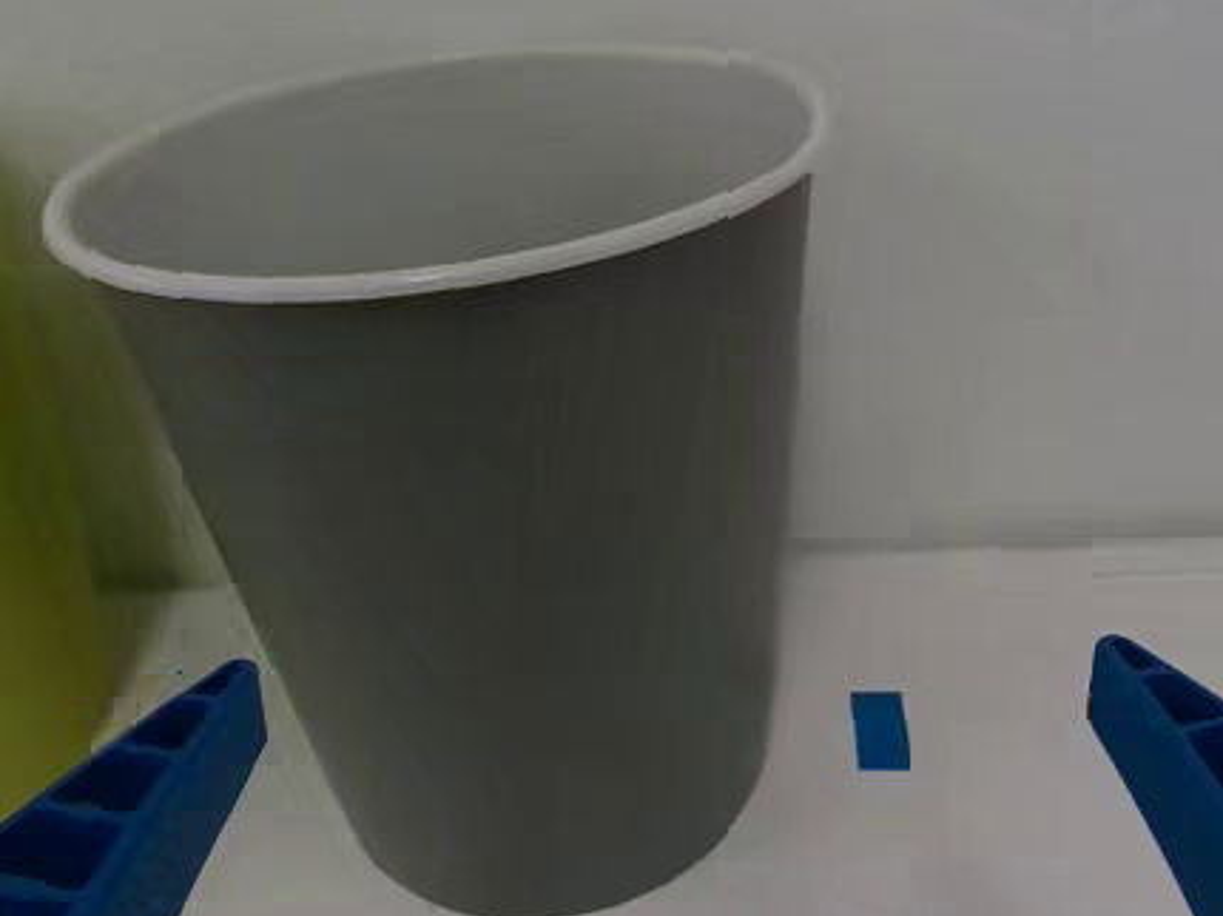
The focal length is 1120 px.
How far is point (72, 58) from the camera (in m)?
0.40
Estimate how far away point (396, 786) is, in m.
0.32
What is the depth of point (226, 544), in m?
0.29
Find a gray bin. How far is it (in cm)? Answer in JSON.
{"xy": [499, 442], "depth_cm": 24.5}
